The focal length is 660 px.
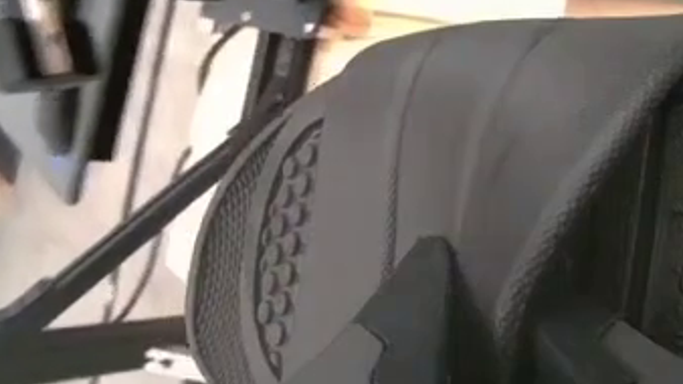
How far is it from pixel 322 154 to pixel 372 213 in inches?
0.98

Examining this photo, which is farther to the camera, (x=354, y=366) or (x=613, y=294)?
(x=613, y=294)

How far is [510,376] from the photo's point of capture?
8.3 centimetres

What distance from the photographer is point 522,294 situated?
82 millimetres

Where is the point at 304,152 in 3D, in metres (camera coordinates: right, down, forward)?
(-0.008, -0.009, 0.145)

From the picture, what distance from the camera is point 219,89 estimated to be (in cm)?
77.5

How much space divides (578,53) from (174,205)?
54.9 centimetres

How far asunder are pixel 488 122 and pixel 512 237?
0.87 inches

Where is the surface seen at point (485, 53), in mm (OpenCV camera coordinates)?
(26, -24, 112)

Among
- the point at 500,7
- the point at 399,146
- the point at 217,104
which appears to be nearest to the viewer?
the point at 399,146

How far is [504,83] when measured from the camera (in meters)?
0.103

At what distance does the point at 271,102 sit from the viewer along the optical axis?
654mm

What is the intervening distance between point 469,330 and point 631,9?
210 mm

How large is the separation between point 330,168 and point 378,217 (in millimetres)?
21

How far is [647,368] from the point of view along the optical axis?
0.062 m

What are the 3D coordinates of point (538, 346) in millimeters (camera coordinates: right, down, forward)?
(23, 18, 75)

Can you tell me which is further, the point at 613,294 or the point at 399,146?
the point at 399,146

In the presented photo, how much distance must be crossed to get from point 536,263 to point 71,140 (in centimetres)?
96.9

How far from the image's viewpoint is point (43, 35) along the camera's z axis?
0.305 meters

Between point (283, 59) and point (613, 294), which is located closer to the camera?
point (613, 294)

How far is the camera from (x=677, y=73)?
8.4 centimetres

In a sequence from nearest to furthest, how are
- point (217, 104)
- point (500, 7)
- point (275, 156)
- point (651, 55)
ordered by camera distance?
point (651, 55) → point (275, 156) → point (500, 7) → point (217, 104)

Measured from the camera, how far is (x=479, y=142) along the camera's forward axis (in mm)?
101
